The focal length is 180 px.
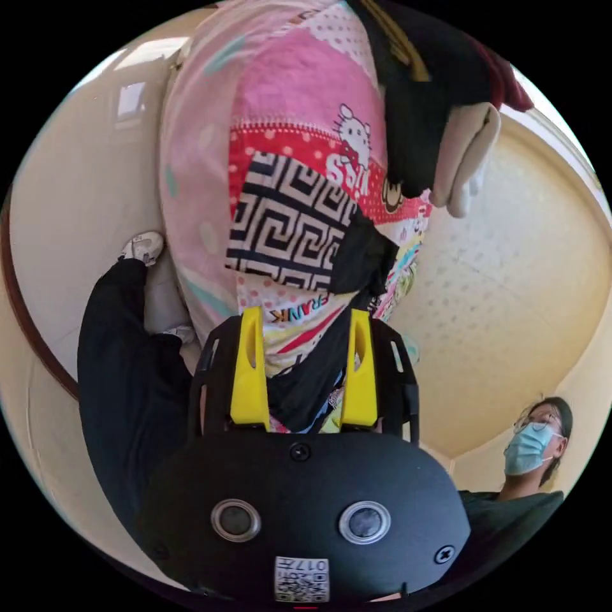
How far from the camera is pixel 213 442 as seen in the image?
0.05 meters

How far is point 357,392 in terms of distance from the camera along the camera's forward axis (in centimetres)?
7.1

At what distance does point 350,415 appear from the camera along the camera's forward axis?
6.4 centimetres
